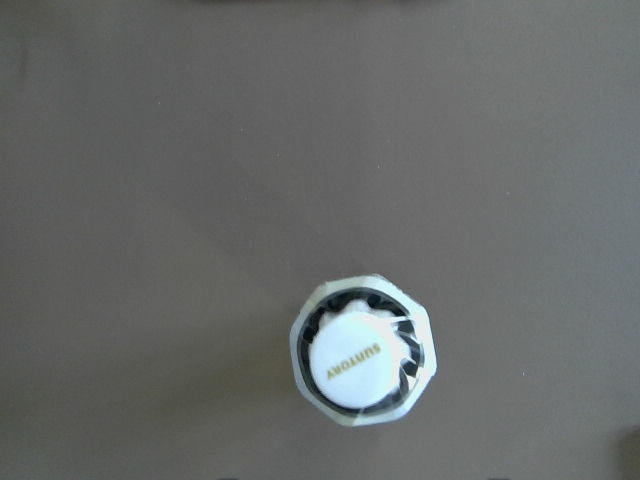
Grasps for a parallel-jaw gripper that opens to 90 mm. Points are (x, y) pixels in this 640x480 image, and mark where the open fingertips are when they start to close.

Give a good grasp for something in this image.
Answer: [[357, 282], [399, 447]]

